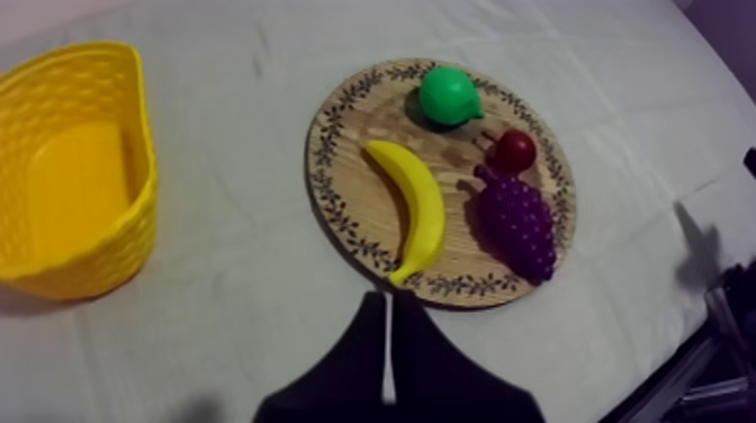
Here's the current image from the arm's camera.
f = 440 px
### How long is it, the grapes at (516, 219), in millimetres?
106

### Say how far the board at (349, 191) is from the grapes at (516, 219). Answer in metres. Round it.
0.17

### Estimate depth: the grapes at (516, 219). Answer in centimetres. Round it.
42

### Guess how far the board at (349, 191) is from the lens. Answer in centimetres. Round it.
44

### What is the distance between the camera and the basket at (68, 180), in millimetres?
379

